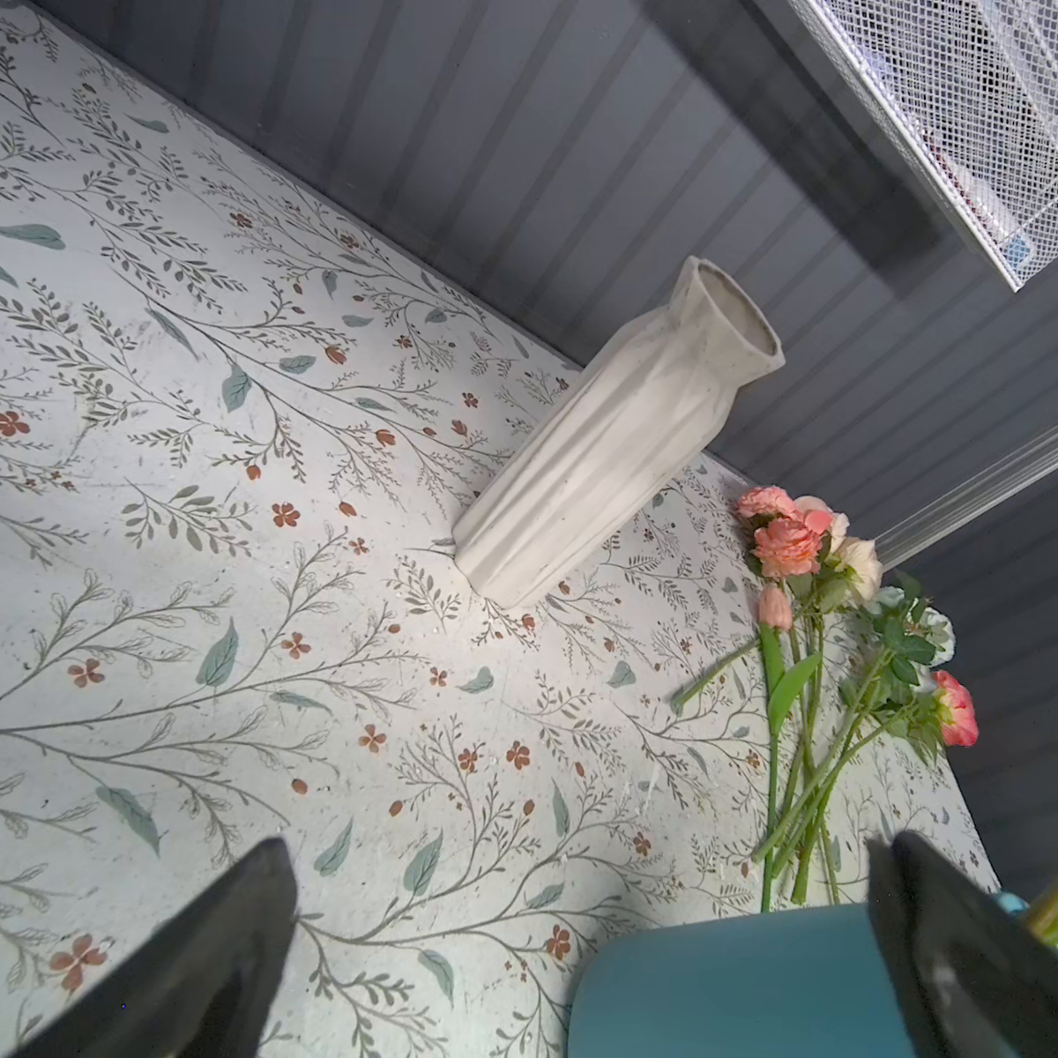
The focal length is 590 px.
**If someone viewed this photo upside down, would the blue vase at pixel <711, 989> look lower than the white vase at pixel <647, 406> to them?**
no

**Suppose another picture is butted against this photo's right edge. Is the peach rose at pixel <788, 545> nearer that shared border than the opposite edge?**
yes

**To move the peach rose at pixel <788, 545> off the picture by the shortest route, should it be slid left or right?**
right

